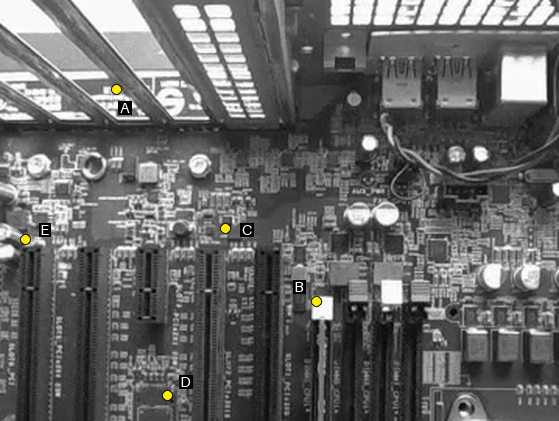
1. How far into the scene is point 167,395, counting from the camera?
21 centimetres
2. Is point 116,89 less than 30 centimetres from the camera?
yes
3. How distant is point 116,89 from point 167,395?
10 centimetres
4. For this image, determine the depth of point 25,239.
22 centimetres
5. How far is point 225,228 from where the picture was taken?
22 centimetres
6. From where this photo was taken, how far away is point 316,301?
19 centimetres
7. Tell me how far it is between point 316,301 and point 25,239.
11 centimetres
